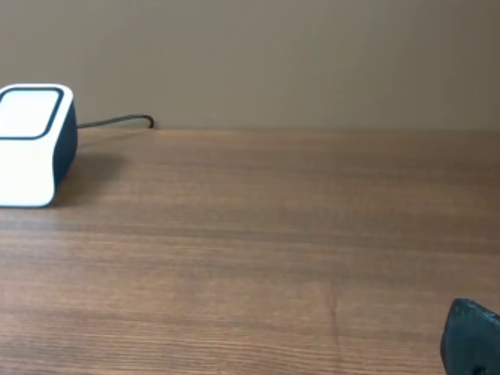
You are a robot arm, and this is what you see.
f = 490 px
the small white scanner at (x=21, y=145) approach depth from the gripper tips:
35 cm
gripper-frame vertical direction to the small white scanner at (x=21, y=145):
Down
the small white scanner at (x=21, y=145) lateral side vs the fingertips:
Left
